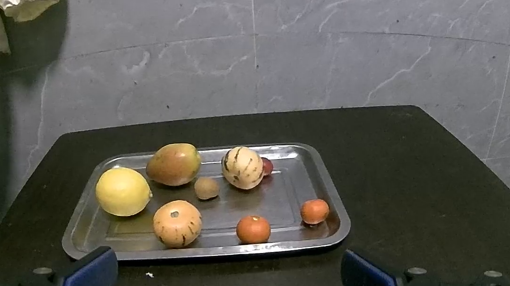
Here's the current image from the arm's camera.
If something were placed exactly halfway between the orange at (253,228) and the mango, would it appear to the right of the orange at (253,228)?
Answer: no
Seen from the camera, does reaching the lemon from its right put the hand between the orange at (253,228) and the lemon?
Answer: yes
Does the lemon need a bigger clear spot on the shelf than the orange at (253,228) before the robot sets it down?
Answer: yes
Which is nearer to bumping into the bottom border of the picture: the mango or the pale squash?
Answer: the pale squash
